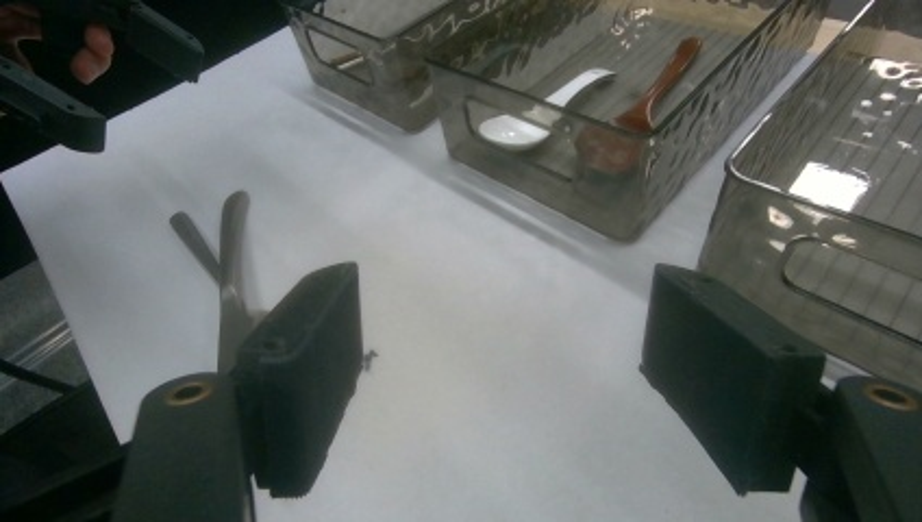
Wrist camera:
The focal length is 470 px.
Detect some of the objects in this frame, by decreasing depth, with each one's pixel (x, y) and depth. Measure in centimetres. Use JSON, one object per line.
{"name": "clear gray plastic bin", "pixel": [566, 68], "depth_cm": 38.7}
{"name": "clear gray plastic bin", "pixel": [366, 53], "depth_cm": 33.2}
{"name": "white spoon", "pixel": [514, 133], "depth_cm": 31.2}
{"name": "brown wooden spoon", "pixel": [599, 148], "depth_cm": 23.0}
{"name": "clear gray plastic bin", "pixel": [816, 222], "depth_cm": 17.3}

